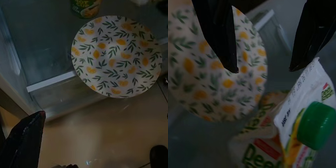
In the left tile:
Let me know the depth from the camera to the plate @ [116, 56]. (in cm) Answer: about 32.9cm
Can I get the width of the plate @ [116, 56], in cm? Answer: about 14.9cm
